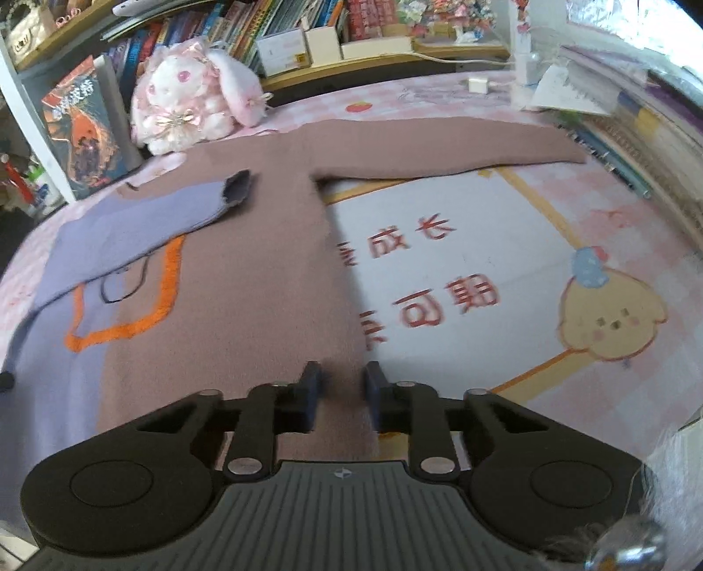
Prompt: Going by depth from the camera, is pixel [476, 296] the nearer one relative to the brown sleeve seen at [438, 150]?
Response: yes

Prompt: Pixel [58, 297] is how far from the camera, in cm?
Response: 26.6

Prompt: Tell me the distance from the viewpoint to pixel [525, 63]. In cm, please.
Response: 29.9

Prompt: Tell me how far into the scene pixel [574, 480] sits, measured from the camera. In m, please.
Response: 0.043

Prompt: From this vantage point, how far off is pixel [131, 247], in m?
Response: 0.274

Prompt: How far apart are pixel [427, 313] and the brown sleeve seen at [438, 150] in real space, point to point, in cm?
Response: 17.9

